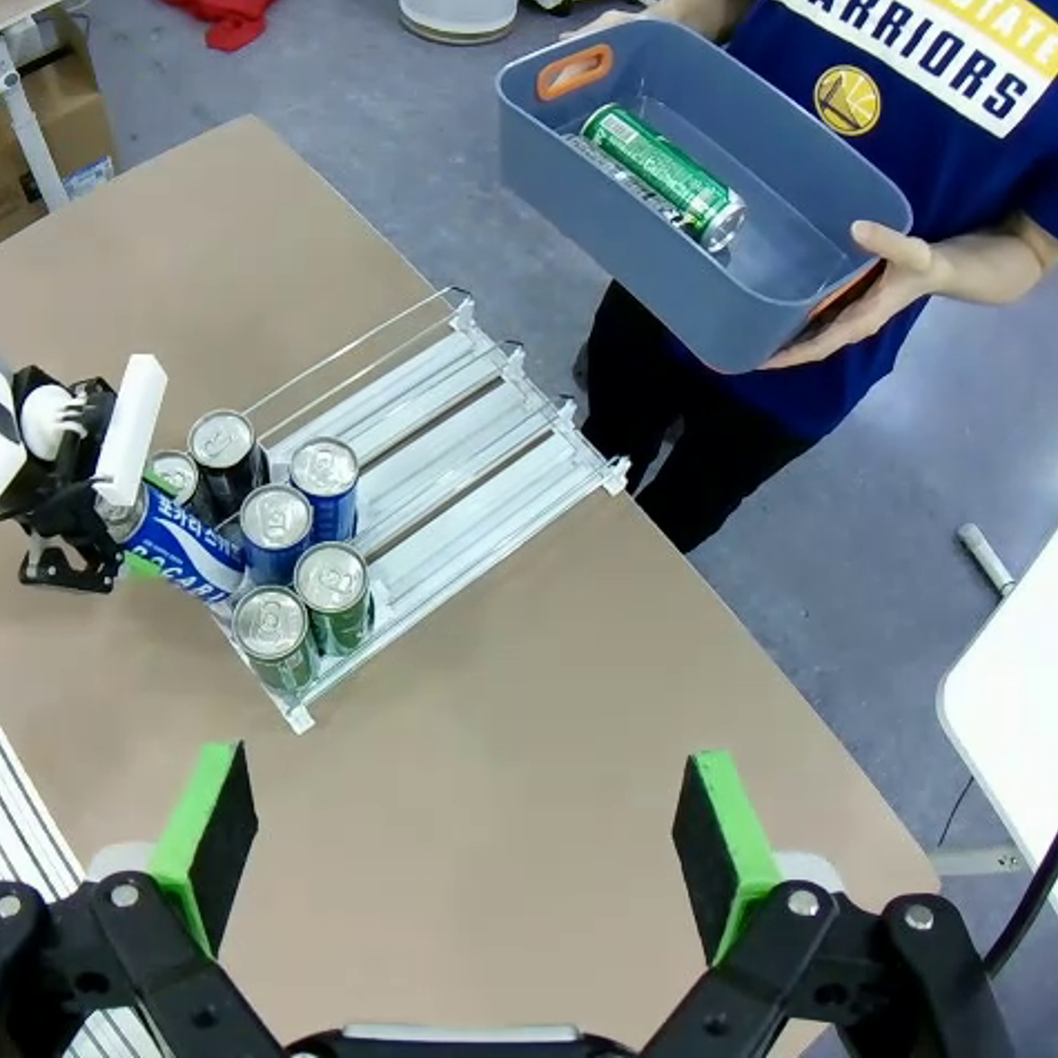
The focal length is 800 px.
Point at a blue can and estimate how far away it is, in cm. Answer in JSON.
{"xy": [157, 529], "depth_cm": 50.4}
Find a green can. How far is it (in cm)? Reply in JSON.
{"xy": [711, 210], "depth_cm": 49.7}
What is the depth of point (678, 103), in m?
0.578
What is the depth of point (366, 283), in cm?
81.7
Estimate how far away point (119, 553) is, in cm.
48.3
